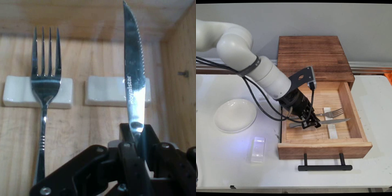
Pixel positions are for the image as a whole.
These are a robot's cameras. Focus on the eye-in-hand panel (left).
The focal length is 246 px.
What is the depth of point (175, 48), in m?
0.30
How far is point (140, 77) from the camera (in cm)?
18.0
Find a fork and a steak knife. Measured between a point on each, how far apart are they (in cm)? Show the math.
Fork: pixel (45, 88), depth ≈ 26.9 cm
Steak knife: pixel (133, 77), depth ≈ 18.1 cm
Difference in the image plane ≈ 8.2 cm
Depth difference = 26.9 − 18.1 = 8.8 cm
Distance = √(difference in the image plane² + depth difference²) = √(8.2² + 8.8²) = 12.0 cm
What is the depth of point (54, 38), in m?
0.31
